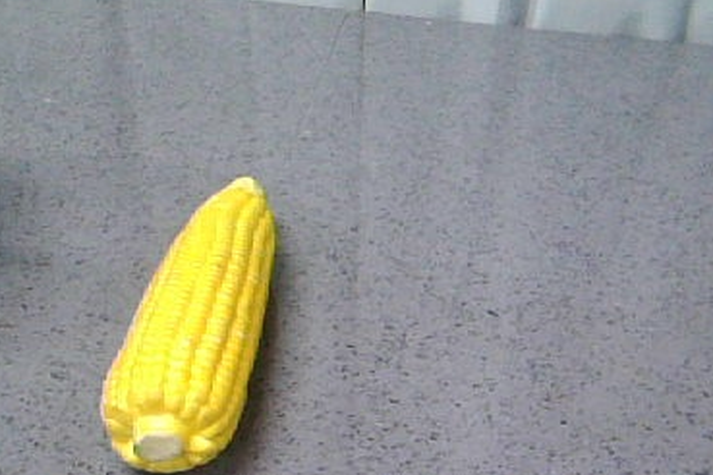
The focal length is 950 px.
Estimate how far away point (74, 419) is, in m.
0.375
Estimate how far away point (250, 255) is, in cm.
40.4
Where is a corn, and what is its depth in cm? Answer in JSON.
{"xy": [178, 379], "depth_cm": 32.8}
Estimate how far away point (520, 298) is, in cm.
45.5
